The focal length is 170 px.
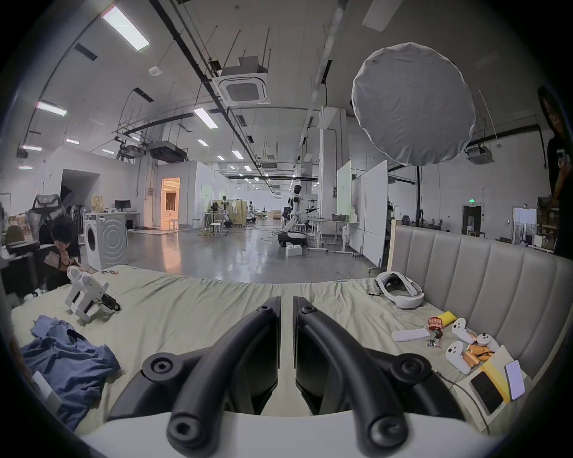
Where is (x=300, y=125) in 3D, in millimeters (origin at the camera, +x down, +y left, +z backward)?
(-4173, -539, -5952)

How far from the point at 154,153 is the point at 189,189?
216.0cm

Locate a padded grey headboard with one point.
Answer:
(483, 272)

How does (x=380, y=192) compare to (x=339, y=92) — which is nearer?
(x=380, y=192)

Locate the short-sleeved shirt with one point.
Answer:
(66,360)

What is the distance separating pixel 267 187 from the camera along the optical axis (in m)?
6.866

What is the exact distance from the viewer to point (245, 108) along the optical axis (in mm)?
5218

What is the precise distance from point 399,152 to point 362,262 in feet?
8.225

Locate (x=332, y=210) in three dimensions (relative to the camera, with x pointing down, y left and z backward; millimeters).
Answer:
(-628, -1537, -5555)

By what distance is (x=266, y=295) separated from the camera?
0.770 metres

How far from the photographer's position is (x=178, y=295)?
0.659m

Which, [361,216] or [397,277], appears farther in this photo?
[361,216]

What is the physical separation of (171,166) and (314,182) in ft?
20.586

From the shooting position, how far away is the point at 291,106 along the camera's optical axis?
496.7 centimetres

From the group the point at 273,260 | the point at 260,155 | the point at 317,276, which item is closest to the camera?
the point at 317,276

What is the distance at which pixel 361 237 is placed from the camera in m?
3.368

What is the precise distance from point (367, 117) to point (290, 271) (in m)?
2.186

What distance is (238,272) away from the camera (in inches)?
94.75

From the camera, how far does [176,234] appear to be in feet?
16.587
